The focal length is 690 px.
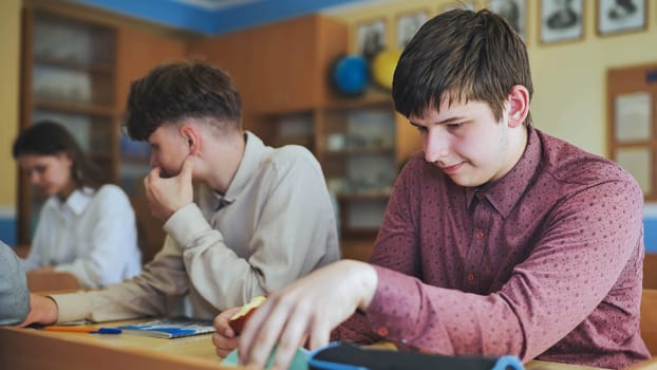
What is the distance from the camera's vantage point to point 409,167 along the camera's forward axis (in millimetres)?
1358

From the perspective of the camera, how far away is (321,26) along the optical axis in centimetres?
552

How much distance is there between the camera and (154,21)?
6125 millimetres

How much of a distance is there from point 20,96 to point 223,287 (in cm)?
442

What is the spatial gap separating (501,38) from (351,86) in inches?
165

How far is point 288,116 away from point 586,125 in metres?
2.61

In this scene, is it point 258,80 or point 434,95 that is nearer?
point 434,95

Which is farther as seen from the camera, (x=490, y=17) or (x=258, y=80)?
(x=258, y=80)

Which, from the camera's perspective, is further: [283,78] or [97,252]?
[283,78]

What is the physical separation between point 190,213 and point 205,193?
320 mm

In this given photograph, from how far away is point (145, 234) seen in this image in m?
3.36

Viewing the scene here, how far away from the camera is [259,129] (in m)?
6.07

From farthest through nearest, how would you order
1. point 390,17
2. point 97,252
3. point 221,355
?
point 390,17
point 97,252
point 221,355

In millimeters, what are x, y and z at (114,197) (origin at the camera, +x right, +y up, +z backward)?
(-854, -48, -2768)

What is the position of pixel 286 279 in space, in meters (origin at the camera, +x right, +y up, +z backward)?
(-0.09, -0.20, -1.44)

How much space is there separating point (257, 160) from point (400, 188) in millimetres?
487

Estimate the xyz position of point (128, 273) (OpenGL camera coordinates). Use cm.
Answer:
(-80, -35, -276)

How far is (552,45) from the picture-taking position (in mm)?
4609

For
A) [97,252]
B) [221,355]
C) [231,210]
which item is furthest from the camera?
[97,252]

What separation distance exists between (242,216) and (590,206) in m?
0.87

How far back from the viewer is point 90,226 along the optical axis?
2.76 m

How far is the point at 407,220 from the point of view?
1301 mm

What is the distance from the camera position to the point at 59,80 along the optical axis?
18.2 ft
